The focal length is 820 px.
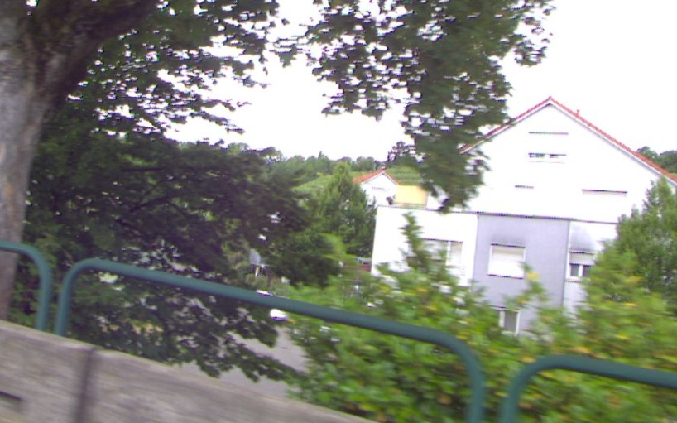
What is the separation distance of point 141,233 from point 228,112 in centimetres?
190

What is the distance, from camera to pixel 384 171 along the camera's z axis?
7372cm

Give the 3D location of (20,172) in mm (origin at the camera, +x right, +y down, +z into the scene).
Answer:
(-2585, -303, 6357)

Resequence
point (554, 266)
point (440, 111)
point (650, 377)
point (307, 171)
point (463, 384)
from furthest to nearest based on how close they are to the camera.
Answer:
point (554, 266)
point (307, 171)
point (440, 111)
point (463, 384)
point (650, 377)

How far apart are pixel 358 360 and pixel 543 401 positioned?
3.68 feet

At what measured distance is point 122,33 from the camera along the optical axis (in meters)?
6.61

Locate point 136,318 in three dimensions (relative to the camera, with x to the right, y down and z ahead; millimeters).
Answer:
(-2546, 1293, 10025)

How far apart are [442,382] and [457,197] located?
5.68ft

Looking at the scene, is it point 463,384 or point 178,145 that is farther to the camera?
point 178,145

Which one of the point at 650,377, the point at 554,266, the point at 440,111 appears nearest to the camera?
the point at 650,377

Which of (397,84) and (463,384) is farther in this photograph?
(397,84)

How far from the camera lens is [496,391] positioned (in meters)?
4.75

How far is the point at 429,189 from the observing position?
6057mm

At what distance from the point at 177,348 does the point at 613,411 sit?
20.0 ft

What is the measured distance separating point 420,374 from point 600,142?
3619 centimetres

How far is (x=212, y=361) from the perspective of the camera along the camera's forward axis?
9627mm

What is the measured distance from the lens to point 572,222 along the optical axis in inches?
1534

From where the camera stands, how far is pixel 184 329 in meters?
9.82

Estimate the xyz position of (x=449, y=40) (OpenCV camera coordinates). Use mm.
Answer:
(818, -1245, 6354)

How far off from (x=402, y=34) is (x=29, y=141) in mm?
3086

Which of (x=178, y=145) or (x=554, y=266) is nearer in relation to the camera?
(x=178, y=145)

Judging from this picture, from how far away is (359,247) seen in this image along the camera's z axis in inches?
1937

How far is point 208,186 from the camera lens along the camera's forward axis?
976 centimetres
